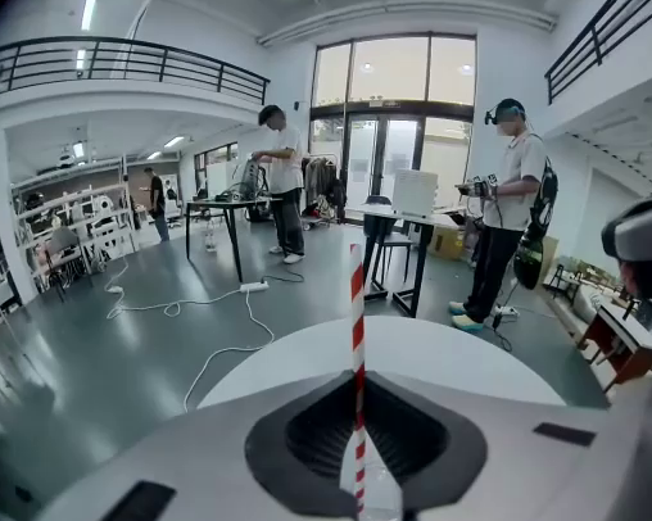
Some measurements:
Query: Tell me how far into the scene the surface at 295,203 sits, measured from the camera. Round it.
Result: About 217 centimeters from the camera.
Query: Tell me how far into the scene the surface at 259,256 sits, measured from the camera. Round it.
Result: About 254 centimeters from the camera.
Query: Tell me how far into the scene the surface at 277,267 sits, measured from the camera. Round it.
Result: About 219 centimeters from the camera.
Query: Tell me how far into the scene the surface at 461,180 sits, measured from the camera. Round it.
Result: About 290 centimeters from the camera.
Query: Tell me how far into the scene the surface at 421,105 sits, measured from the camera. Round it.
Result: About 279 centimeters from the camera.
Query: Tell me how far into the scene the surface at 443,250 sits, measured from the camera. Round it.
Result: About 261 centimeters from the camera.
